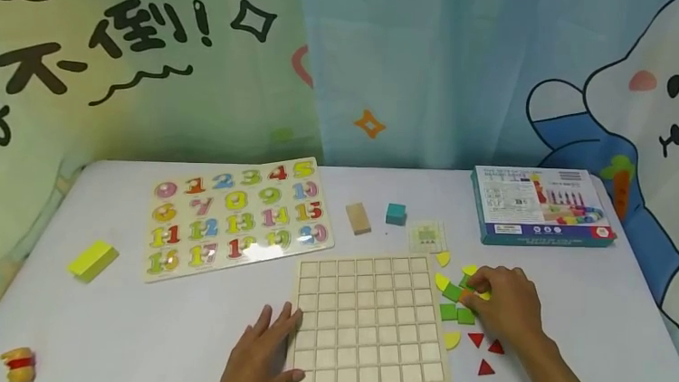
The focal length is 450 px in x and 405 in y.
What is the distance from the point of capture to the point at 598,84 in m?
0.68

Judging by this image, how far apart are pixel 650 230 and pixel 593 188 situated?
0.12 metres

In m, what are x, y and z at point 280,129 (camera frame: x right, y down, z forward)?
(-0.115, -0.135, 0.896)

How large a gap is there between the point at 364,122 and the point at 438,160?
0.19 metres

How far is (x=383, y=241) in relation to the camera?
0.76 m

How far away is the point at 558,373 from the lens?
0.52m

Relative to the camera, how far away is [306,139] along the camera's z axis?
92.0cm

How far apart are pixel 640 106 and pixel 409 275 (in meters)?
0.49

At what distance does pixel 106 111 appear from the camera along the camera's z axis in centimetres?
81.3

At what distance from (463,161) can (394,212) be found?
0.23 metres

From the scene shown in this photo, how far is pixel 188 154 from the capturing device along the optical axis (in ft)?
3.15

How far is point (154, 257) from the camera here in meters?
0.75

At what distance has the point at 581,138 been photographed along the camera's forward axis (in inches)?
31.10

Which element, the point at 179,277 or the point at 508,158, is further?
the point at 508,158

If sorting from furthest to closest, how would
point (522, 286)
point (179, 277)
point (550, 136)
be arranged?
point (550, 136)
point (179, 277)
point (522, 286)

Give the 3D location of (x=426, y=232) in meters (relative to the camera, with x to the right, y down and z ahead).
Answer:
(0.151, 0.080, 0.768)

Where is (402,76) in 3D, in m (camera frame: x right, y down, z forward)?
(0.101, -0.206, 0.697)

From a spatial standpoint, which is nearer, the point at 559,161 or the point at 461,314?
the point at 461,314

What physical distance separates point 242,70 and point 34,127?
1.049 feet

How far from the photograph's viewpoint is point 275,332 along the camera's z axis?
0.65 metres

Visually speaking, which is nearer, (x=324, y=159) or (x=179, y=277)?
(x=179, y=277)

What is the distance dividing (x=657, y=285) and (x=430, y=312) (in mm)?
366

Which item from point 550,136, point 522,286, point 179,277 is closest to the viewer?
point 522,286
